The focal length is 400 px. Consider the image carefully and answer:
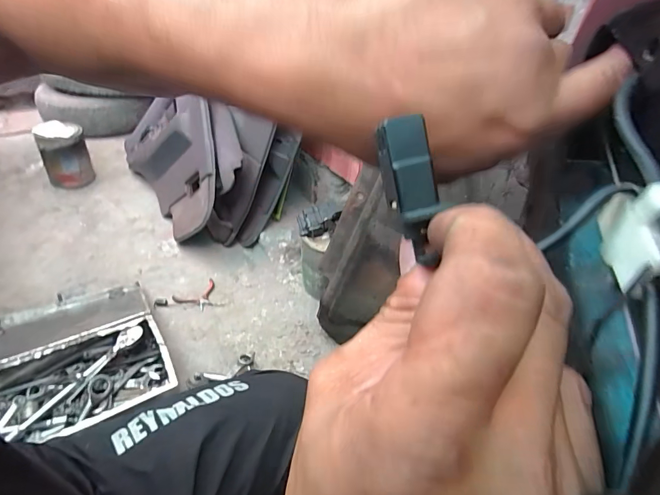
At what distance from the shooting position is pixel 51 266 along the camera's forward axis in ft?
3.970

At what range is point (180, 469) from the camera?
1.467 ft

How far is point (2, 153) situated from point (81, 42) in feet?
7.095

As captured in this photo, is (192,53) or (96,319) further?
(96,319)

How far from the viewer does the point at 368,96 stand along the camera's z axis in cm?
15.2

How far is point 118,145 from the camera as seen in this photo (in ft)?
6.003

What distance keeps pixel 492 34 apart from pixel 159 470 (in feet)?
1.678

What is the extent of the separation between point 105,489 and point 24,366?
0.575 meters

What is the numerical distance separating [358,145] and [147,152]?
1483 millimetres

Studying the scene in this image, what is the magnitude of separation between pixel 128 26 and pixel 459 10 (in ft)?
0.476

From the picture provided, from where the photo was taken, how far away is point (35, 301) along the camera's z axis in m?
1.050

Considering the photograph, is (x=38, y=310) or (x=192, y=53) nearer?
(x=192, y=53)

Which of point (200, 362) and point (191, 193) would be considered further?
point (191, 193)

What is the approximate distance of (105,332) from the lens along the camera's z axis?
0.873m

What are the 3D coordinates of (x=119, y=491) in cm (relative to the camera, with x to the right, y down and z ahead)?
(-23.1, 26.7, 42.2)

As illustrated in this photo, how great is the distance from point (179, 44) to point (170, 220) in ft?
4.368

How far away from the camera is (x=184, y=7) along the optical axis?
0.163 meters

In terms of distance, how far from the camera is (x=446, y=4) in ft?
0.487

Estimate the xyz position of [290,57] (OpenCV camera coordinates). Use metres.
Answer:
(-0.016, -0.073, 0.151)

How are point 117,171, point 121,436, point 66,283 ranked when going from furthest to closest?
point 117,171, point 66,283, point 121,436

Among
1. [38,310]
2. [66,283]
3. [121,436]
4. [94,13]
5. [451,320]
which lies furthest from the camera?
[66,283]

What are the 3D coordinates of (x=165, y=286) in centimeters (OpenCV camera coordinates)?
(-48.8, 11.4, 115.1)

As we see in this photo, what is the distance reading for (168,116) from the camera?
138.9 cm
